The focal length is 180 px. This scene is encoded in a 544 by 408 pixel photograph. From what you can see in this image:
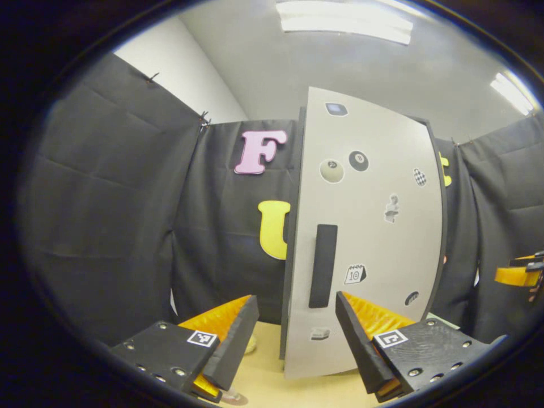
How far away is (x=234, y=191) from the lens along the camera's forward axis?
98.2 cm

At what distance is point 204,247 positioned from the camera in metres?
0.909

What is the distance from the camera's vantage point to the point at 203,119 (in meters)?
1.153

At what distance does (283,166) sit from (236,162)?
0.277 meters

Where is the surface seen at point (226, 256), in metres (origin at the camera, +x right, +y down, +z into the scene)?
(-0.239, 0.304, 0.887)

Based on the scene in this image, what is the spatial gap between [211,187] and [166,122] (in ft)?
1.900

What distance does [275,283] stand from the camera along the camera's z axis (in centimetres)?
80.9

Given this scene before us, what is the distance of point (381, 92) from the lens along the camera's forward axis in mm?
1504

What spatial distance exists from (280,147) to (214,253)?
30.42 inches

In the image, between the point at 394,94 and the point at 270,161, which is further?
the point at 394,94

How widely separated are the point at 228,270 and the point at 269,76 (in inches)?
93.43

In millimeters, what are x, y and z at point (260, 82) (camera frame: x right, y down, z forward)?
(-210, -1813, 1894)

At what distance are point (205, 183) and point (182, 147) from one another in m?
0.330

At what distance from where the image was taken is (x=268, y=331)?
702mm

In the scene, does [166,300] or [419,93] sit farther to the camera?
[419,93]

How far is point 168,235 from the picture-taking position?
3.024 feet

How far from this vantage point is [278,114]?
2.615m

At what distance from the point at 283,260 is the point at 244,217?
31.2cm

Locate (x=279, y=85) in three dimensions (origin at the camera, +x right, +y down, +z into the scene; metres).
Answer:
(0.038, -1.767, 1.911)

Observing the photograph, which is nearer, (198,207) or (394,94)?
(198,207)

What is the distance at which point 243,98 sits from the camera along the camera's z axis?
2.317 meters
